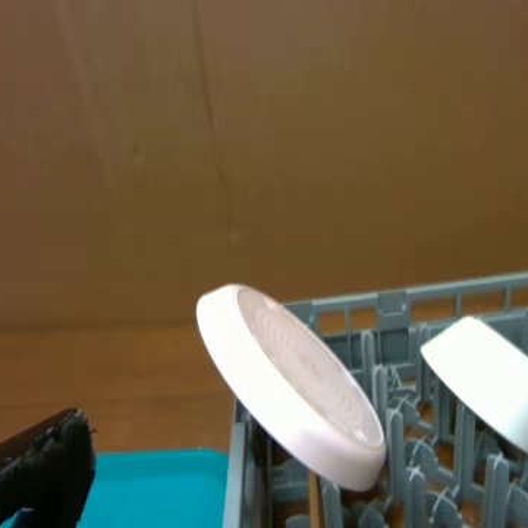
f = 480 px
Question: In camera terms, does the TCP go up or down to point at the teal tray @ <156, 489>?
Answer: down

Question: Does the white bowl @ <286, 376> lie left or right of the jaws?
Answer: left

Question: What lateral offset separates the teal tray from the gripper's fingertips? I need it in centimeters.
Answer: 13.9 to the left

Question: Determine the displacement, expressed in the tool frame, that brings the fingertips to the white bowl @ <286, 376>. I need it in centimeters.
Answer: 1.9 to the left, 11.0 down and 16.0 forward

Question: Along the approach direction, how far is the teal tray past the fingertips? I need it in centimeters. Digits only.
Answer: 21.4

